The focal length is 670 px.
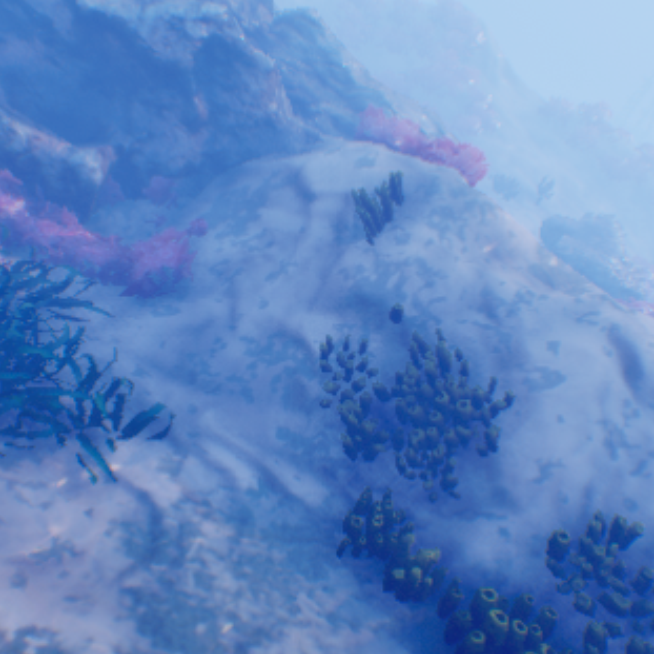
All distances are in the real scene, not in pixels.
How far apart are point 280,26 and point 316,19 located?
2.76ft

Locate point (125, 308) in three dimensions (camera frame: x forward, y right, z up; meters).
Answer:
(10.50, -3.19, 0.30)

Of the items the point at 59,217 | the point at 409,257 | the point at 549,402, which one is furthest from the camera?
the point at 59,217

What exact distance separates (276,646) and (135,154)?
871 centimetres

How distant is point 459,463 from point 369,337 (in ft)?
7.21

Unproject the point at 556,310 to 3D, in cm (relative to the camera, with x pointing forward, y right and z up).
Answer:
(978, 329, 24)

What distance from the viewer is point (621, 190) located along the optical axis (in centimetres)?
2962

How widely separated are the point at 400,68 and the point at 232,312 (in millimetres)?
22602

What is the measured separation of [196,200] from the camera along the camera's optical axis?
1223cm

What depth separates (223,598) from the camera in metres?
6.64

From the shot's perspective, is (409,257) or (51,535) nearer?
(51,535)

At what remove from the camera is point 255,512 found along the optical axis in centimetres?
794

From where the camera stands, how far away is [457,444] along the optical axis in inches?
348

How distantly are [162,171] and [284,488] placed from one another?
6549 millimetres

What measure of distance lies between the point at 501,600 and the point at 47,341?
6686 millimetres

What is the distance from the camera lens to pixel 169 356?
9911 mm

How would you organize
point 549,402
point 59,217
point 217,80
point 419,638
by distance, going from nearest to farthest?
point 419,638 → point 549,402 → point 59,217 → point 217,80

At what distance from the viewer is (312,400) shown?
31.0ft

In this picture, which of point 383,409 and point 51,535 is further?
point 383,409

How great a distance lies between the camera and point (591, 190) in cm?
2869

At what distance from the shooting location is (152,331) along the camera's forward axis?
33.0 feet

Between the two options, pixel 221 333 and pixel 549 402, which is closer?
pixel 549 402

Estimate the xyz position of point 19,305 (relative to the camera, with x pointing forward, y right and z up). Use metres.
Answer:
(9.58, -4.44, 0.30)
